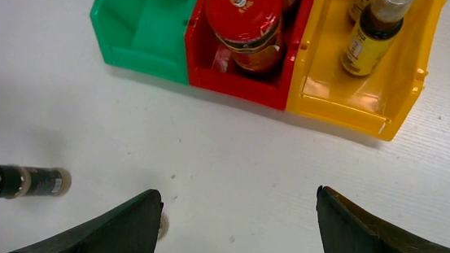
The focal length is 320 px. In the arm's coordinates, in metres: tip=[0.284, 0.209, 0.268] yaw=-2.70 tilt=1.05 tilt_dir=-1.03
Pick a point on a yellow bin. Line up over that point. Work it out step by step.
Yellow bin: at (373, 105)
Spot straight below the gripper: (282, 201)
Gap right in the picture ≈ 0.110 m
Gap up in the picture ≈ 0.108 m
Picture right, in the arm's axes = (cos(yaw), sin(yaw)) = (cos(-2.70), sin(-2.70)) = (-0.904, -0.427)
Picture up, in the arm's axes = (-sin(yaw), cos(yaw)) = (0.427, -0.904)
Move = gap right × picture right + gap up × picture up = 0.110 × (-0.904, -0.427) + 0.108 × (0.427, -0.904) = (-0.053, -0.145) m
New position = tip + move = (0.284, 0.209) + (-0.053, -0.145) = (0.231, 0.064) m
Length of the move = √((-0.053)² + (-0.145)²) = 0.154 m
Lined up before moving (within 0.02 m)? 0.154 ≥ 0.02, so no
